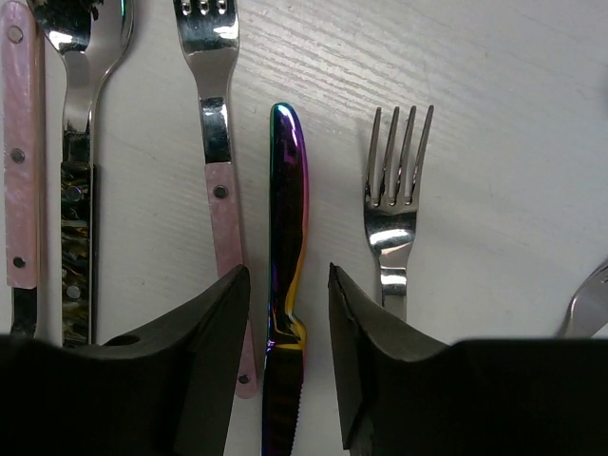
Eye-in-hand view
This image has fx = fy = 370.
Q1. I need to know: is point (209, 65) nearer the camera than point (143, 313) is? (yes/no)
A1. Yes.

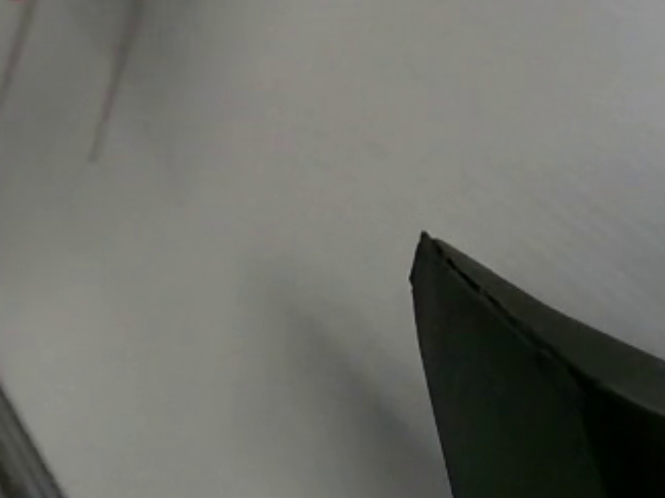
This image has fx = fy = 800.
Q2. I need to know: is point (645, 33) nearer the camera than point (129, 157) is? (yes/no)
A2. Yes.

